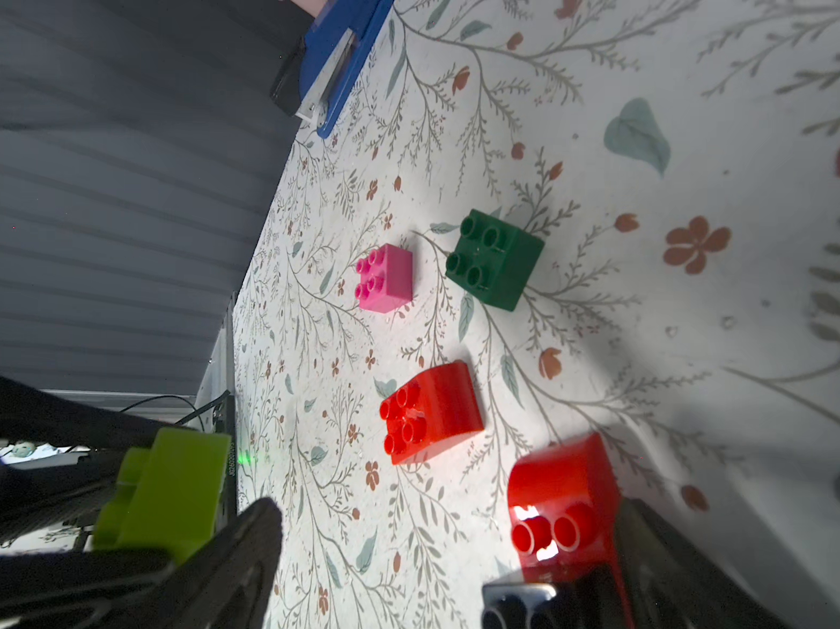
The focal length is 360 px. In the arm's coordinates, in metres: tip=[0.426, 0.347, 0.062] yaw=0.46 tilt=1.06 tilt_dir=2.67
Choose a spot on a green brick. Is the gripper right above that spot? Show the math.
Green brick: at (490, 264)
Spot straight below the gripper: (529, 506)
Error right in the image ~ -0.014 m
Error up in the image ~ 0.085 m
Image right, in the arm's axes = (cos(yaw), sin(yaw)) = (cos(0.46), sin(0.46)) = (0.896, 0.444)
Image up, in the arm's axes = (-sin(yaw), cos(yaw)) = (-0.444, 0.896)
Move = error right * image right + error up * image up = -0.014 * (0.896, 0.444) + 0.085 * (-0.444, 0.896) = (-0.050, 0.070) m
New position = tip + move = (0.426, 0.347) + (-0.050, 0.070) = (0.376, 0.417) m
Length of the move = sqrt((-0.050)**2 + 0.070**2) = 0.086 m
Lined up (within 0.02 m)? 0.086 >= 0.02, so no
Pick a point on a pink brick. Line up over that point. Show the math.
Pink brick: at (387, 269)
Spot straight below the gripper: (529, 506)
Error right in the image ~ -0.094 m
Error up in the image ~ 0.109 m
Image right, in the arm's axes = (cos(yaw), sin(yaw)) = (cos(0.46), sin(0.46)) = (0.896, 0.444)
Image up, in the arm's axes = (-sin(yaw), cos(yaw)) = (-0.444, 0.896)
Move = error right * image right + error up * image up = -0.094 * (0.896, 0.444) + 0.109 * (-0.444, 0.896) = (-0.133, 0.056) m
New position = tip + move = (0.426, 0.347) + (-0.133, 0.056) = (0.293, 0.403) m
Length of the move = sqrt((-0.133)**2 + 0.056**2) = 0.144 m
Already lined up (within 0.02 m)? 0.144 >= 0.02, so no
